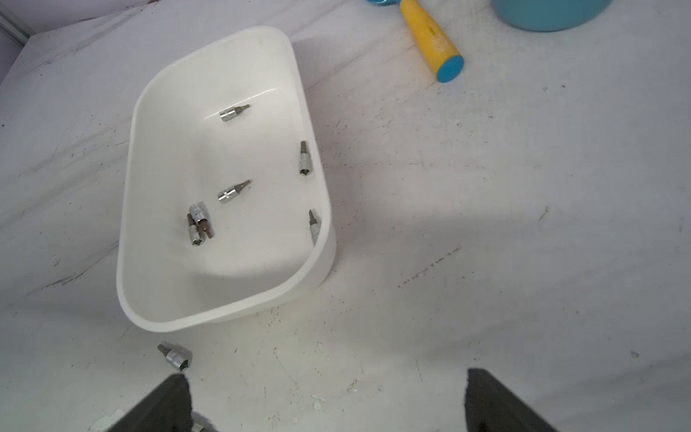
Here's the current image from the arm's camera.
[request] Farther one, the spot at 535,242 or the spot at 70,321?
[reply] the spot at 70,321
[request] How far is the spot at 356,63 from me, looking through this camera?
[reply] around 32.0 cm
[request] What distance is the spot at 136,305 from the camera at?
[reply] around 19.6 cm
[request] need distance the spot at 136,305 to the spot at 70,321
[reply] around 15.8 cm
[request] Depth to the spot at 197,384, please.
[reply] around 22.7 cm
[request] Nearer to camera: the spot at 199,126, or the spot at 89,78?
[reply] the spot at 199,126
